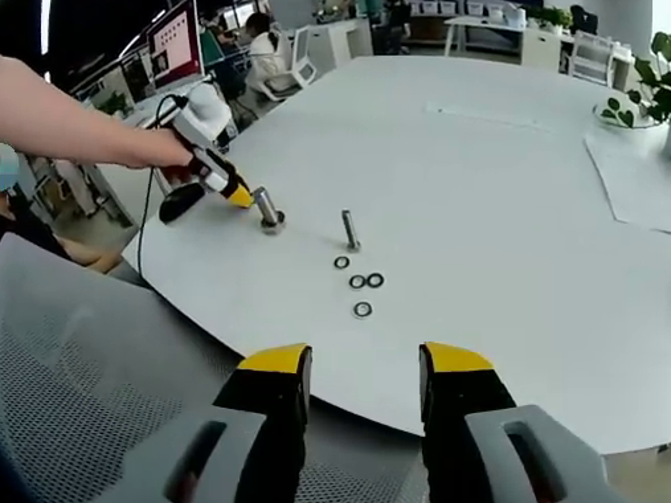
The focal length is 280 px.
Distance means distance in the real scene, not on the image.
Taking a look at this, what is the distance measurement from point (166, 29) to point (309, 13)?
196.91 inches

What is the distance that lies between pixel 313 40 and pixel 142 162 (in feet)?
12.46

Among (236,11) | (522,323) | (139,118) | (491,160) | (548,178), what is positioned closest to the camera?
(522,323)

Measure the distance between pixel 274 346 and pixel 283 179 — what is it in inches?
11.95

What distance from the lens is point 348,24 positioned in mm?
3006

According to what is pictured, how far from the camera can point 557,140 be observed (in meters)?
0.39

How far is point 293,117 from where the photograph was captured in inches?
26.39

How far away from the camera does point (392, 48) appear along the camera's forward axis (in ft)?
11.26

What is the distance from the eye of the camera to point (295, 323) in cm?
29.5

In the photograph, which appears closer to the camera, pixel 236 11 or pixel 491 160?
pixel 491 160

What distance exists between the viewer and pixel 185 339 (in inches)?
12.49

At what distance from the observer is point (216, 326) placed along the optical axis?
0.31 m

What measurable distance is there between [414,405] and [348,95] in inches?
29.31

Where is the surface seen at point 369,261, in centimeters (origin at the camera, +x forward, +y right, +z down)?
(32.5, 4.0, 1.2)

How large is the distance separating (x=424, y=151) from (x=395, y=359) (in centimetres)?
35.2

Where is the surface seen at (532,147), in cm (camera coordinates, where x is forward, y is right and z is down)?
(39.1, 36.1, -18.3)

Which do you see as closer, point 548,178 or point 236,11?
point 548,178

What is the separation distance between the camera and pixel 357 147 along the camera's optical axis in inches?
19.43

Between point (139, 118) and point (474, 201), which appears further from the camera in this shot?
point (139, 118)

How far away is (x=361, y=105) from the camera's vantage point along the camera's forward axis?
629 millimetres

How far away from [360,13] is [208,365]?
4.69 metres

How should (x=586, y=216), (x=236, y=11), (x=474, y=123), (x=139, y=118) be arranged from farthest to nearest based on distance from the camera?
(x=236, y=11) > (x=139, y=118) > (x=474, y=123) > (x=586, y=216)

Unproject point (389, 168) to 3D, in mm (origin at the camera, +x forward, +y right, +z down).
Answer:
(430, 87, -133)
